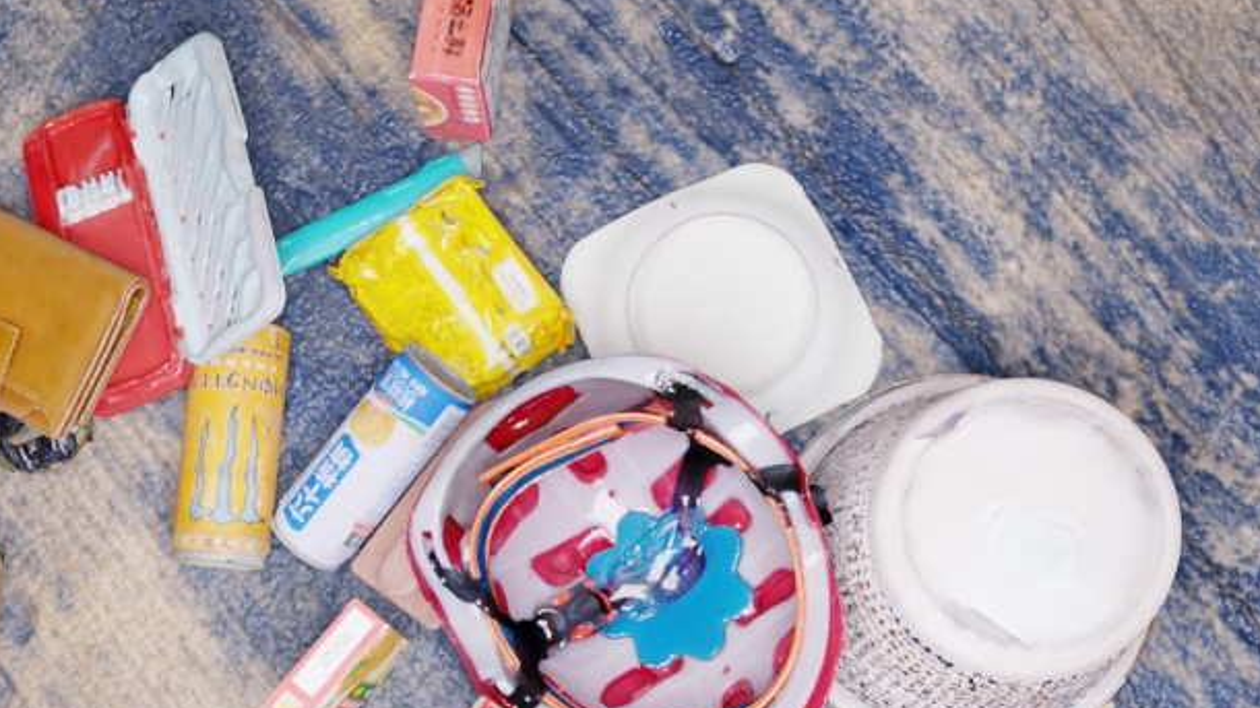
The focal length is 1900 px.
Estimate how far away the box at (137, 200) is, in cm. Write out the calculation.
Opposite edges: (93, 103), (183, 387)
Physical span ≈ 17.7 cm
Span in pixels = √((183 − 93)² + (387 − 103)²) = 298 px
Depth = focal length × physical span / span in pixels = 1900 × 17.7 / 298 = 112.9 cm
